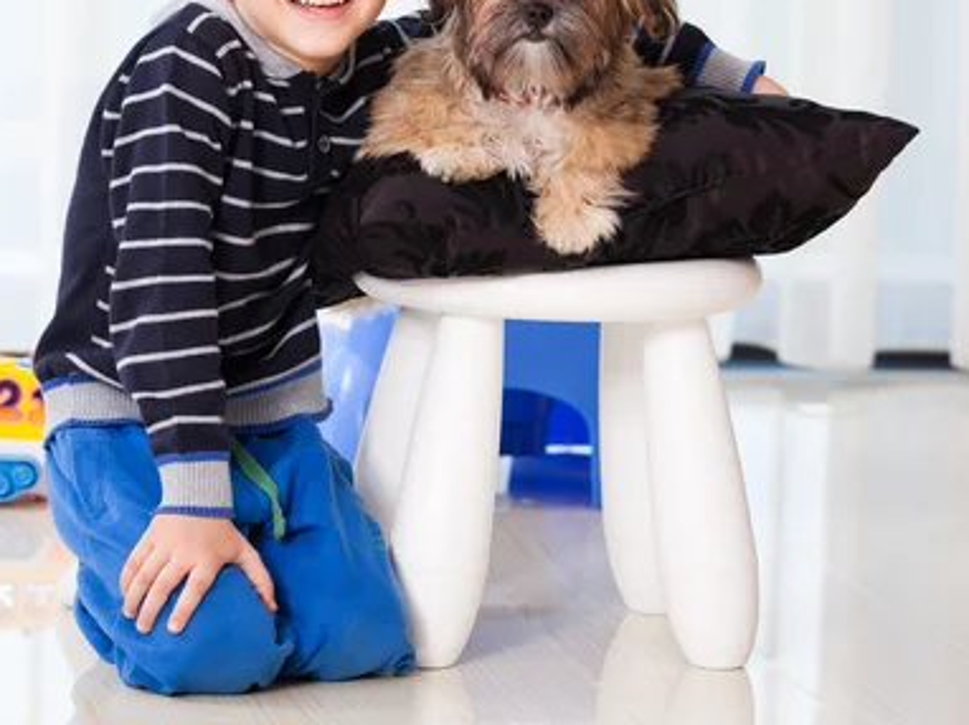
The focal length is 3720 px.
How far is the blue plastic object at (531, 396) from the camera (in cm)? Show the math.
Endpoints: (327, 394), (598, 415)
Actual size ~ 22.2 cm
Size in pixels = sqrt((598 - 327)**2 + (415 - 394)**2) = 272 px
Distance = focal length * actual size / size in pixels = 3720 * 22.2 / 272 = 303.6 cm
